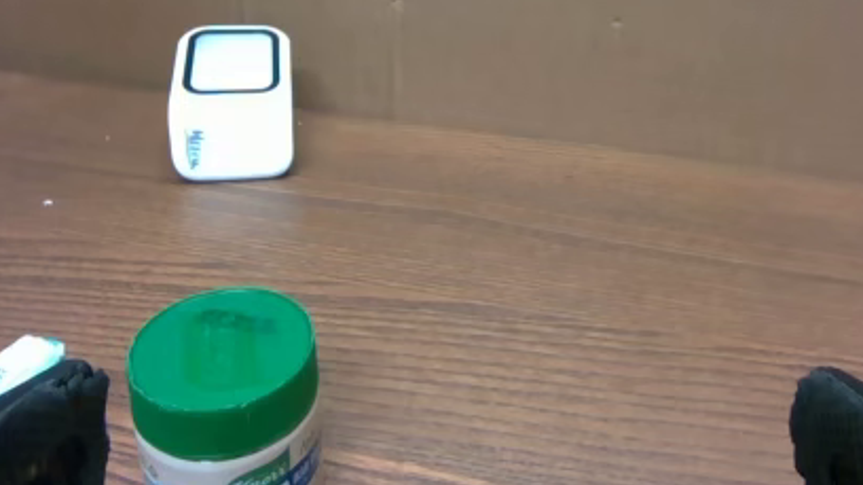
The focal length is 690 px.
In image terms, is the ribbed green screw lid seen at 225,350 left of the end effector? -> Yep.
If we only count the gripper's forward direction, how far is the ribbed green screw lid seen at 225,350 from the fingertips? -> 12 cm in the pointing direction.
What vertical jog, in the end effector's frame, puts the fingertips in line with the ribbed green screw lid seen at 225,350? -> Go 10 cm down.
